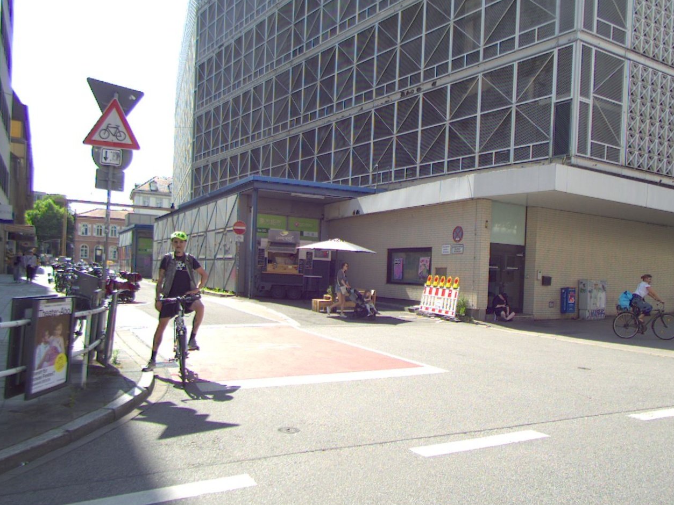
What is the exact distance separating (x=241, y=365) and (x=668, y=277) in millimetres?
21844

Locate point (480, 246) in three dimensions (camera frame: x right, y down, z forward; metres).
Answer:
(4.81, -0.18, 17.59)

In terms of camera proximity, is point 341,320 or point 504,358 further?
point 341,320

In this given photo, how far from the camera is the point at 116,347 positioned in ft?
30.5

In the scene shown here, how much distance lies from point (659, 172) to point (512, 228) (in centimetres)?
707

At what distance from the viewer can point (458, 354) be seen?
9844 mm

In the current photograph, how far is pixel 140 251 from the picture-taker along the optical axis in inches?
2169

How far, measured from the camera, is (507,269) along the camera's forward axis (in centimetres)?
2166

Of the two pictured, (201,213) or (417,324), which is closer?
(417,324)

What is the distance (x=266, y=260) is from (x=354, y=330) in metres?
11.3

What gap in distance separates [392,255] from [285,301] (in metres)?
4.79

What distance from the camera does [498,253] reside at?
61.1 ft

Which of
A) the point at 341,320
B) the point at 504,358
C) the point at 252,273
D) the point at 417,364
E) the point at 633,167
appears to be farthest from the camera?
the point at 252,273

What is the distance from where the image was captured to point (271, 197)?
25709 millimetres

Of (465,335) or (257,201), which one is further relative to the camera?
(257,201)

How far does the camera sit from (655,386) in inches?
296

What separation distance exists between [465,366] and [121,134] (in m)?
6.49

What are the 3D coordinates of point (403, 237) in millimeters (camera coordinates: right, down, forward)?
(2655, -570, 21150)

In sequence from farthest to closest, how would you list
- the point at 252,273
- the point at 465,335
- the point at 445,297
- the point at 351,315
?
the point at 252,273, the point at 445,297, the point at 351,315, the point at 465,335

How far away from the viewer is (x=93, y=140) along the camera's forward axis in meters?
8.14

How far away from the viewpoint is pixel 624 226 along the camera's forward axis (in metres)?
21.3

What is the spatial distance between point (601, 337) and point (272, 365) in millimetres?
9608

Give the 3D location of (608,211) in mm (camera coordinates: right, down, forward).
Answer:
(10569, -1542, 20416)
